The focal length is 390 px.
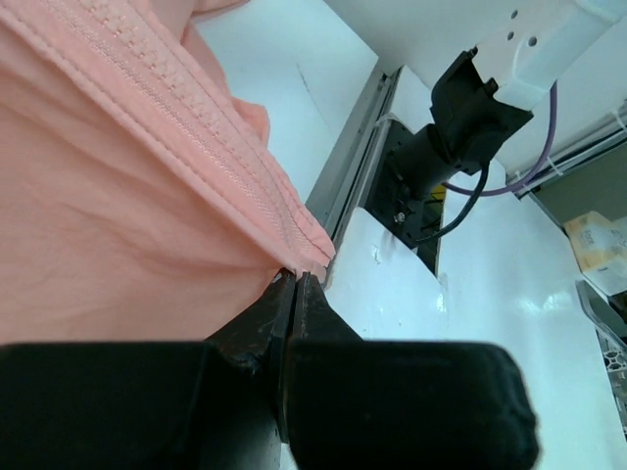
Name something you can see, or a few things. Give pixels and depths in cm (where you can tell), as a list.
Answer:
- jacket (118, 215)
- zipper track (196, 127): 15.0 cm

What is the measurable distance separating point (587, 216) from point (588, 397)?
1.355ft

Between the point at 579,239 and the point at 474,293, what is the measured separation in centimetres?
46.9

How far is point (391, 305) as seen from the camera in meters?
0.340

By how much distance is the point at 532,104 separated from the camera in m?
0.331

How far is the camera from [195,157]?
0.484 feet

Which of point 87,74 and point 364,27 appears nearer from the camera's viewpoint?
point 87,74

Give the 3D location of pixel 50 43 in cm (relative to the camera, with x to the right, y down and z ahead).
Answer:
(-9.3, -6.9, 13.5)

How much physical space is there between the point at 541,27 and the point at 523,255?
0.396 meters

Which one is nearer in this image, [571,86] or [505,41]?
[505,41]

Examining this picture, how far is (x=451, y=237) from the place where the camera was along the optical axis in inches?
18.85

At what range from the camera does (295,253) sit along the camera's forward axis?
0.476 feet

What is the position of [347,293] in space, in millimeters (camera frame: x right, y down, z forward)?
(27, 44, 312)

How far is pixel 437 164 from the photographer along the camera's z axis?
405mm

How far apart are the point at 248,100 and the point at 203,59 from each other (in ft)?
0.168

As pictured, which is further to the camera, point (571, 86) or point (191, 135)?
point (571, 86)

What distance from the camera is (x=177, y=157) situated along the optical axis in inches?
5.77

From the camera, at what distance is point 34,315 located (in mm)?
169
